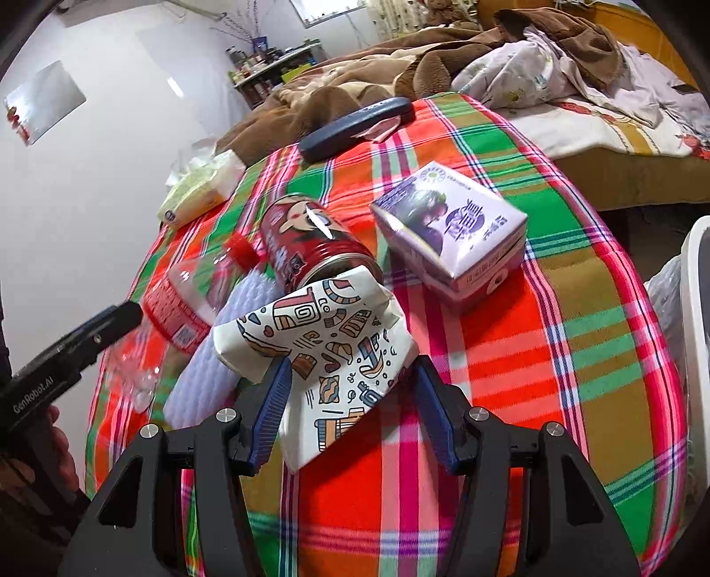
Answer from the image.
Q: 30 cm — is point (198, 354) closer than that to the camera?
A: Yes.
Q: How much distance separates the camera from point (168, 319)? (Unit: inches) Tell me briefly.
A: From the lens, point (168, 319) is about 6.1 in away.
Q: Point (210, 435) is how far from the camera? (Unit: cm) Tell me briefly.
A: In this image, the depth of point (210, 435) is roughly 6.5 cm.
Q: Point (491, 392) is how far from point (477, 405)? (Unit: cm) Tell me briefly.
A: The segment joining point (477, 405) and point (491, 392) has a length of 0.9 cm.
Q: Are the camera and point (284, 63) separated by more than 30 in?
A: Yes.
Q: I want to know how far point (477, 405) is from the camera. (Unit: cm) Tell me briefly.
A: Measured from the camera, point (477, 405) is 10.2 cm away.
